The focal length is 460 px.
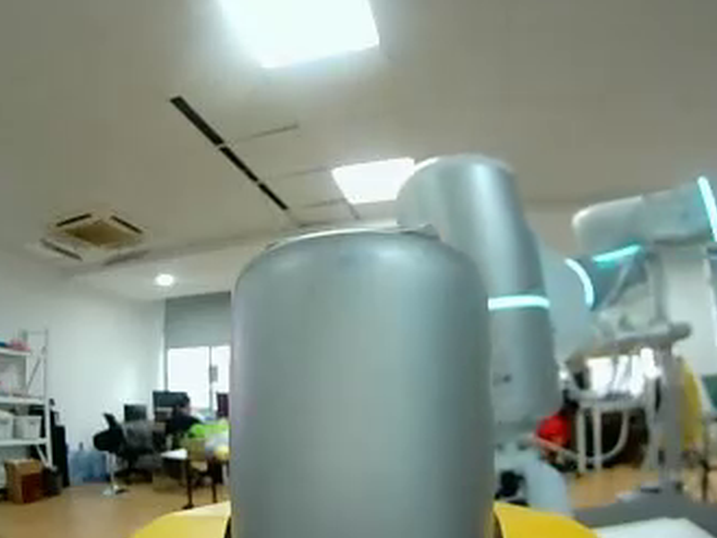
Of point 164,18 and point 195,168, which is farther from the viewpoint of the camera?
point 195,168

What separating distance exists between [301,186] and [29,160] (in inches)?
83.20

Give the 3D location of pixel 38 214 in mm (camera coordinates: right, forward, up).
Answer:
(-2823, 3356, 545)

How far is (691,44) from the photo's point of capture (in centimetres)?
183.1

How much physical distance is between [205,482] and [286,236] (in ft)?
8.946

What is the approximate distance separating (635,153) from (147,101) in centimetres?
339.5

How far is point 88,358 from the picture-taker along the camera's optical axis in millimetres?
4855

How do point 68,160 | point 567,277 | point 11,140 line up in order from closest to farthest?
point 567,277, point 11,140, point 68,160

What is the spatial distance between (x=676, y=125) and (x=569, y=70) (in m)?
1.109

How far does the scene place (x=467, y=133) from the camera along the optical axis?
2954 mm

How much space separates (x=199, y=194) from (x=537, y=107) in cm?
257.3

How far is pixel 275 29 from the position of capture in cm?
186.7

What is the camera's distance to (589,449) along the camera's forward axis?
4241 mm

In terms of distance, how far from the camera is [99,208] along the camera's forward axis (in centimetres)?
347.7

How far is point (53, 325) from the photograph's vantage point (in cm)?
443.5

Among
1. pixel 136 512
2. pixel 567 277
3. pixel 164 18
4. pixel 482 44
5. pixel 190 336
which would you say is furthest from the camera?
pixel 190 336

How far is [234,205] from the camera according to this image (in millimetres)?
3812

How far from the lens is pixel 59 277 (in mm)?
4635

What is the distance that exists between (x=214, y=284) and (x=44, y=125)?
11.088ft

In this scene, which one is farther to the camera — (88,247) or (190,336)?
(190,336)

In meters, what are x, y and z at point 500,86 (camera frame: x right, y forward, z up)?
(0.803, 2.437, 1.072)

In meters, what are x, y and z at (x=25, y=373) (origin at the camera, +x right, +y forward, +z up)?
(-3.667, 4.001, -1.046)

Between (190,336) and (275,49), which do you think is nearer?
(275,49)
